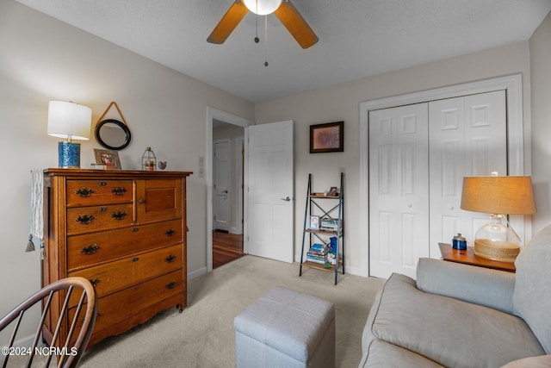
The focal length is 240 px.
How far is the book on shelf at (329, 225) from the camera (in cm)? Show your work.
Endpoints: (319, 223), (342, 225)
Actual size ≈ 28.6 cm
Apparent size = √((342 − 319)² + (225 − 223)²) = 23 px
Depth = focal length × actual size / apparent size = 240 × 28.6 / 23 = 298.4 cm
